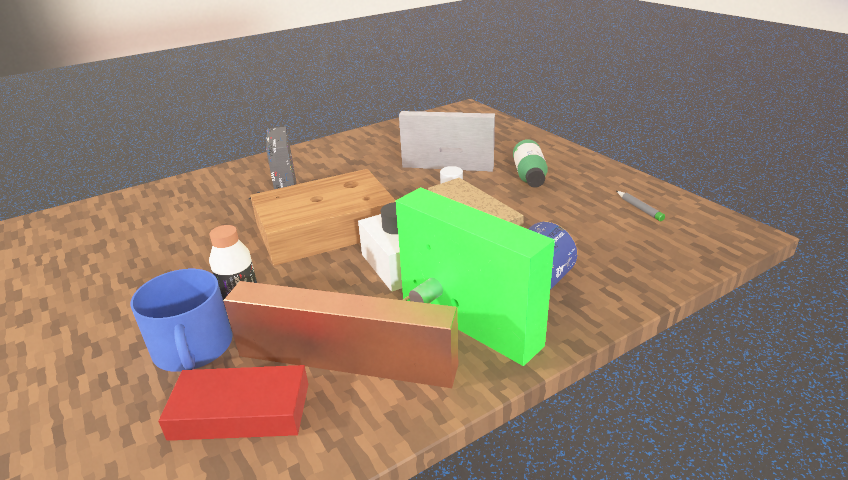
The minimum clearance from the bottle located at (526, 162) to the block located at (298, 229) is 232 millimeters.
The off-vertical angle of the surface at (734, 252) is 90°.
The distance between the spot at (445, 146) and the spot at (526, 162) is 151 millimeters.
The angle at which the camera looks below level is 32°.
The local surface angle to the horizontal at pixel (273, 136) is 0°.
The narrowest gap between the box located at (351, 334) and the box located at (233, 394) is 24 millimeters.
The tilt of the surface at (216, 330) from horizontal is 90°.
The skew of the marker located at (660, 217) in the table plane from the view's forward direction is 24°.
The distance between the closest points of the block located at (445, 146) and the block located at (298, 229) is 123 millimeters.
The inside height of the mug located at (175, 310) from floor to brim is 69 millimeters.
